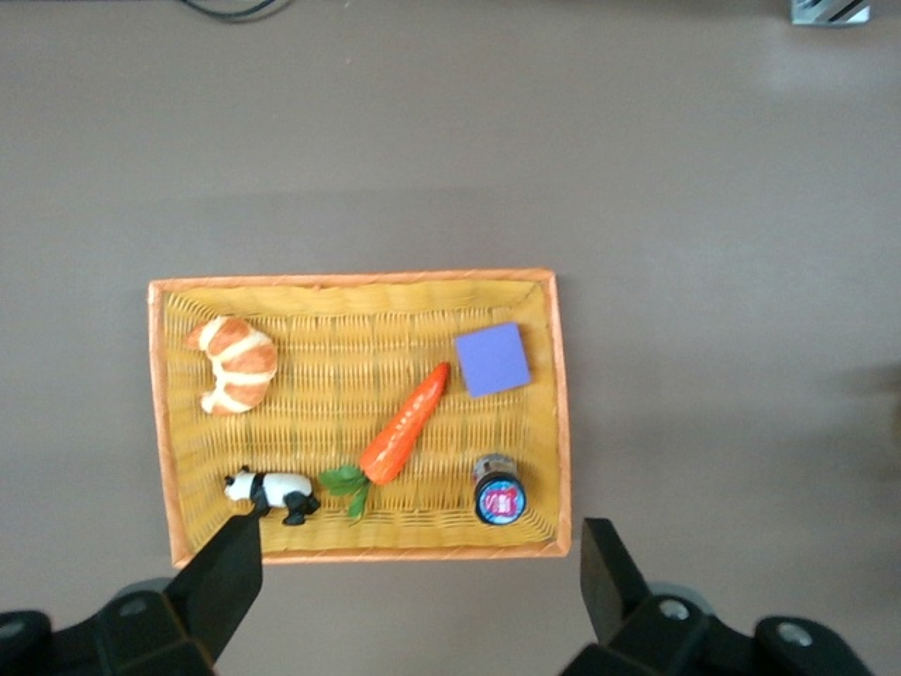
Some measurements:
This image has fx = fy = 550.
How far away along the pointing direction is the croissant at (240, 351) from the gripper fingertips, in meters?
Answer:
Something like 0.375m.
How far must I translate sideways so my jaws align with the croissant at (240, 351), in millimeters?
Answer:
Looks like 202mm to the left.
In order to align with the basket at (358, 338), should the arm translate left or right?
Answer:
Left, I think.
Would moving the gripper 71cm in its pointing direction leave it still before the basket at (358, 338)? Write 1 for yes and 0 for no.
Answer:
0
